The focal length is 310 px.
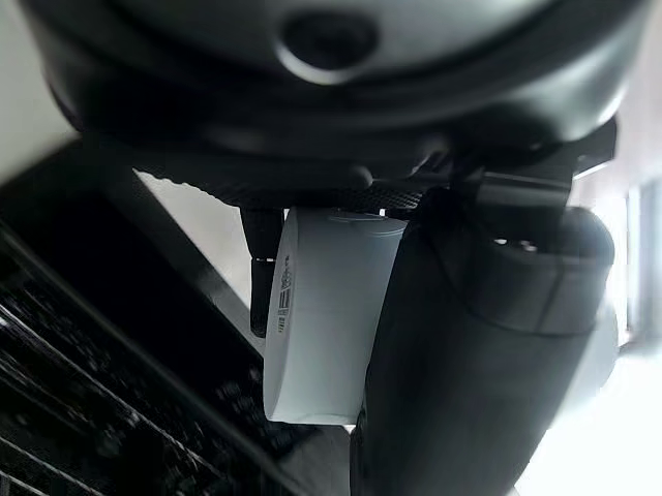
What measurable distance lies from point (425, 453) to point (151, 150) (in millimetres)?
85

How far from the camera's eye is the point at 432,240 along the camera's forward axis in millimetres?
64

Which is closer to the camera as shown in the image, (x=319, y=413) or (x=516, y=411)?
(x=516, y=411)

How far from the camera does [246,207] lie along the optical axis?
0.11 m

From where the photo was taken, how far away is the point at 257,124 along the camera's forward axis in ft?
0.16

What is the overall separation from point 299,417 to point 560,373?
0.219 feet

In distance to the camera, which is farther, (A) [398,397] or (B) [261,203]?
(B) [261,203]

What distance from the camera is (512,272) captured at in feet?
0.17

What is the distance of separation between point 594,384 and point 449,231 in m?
0.07

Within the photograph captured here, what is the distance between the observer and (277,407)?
0.292ft

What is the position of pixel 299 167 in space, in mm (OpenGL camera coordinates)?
(-8, 17, -58)

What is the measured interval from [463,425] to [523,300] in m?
0.03

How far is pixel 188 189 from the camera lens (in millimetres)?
210

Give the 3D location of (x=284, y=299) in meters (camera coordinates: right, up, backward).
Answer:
(-0.019, -0.012, -0.099)

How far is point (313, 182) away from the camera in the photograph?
6.4 cm

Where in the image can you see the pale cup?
[321, 320]

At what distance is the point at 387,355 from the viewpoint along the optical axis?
0.263 ft

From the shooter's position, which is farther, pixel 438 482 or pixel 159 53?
pixel 438 482
